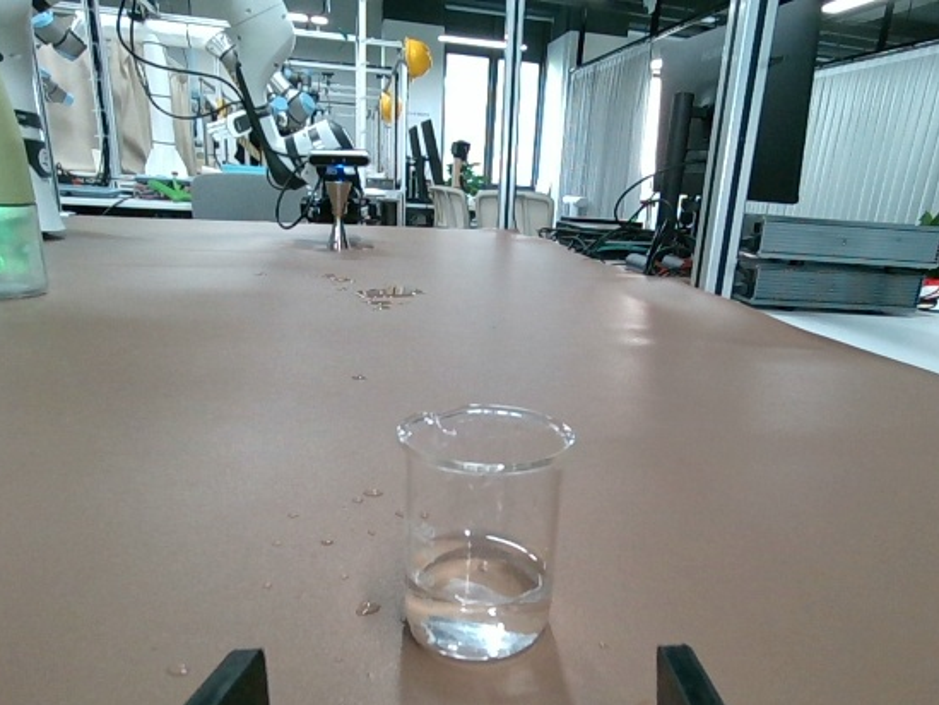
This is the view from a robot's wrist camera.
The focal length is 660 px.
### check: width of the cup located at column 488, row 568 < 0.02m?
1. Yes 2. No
2.

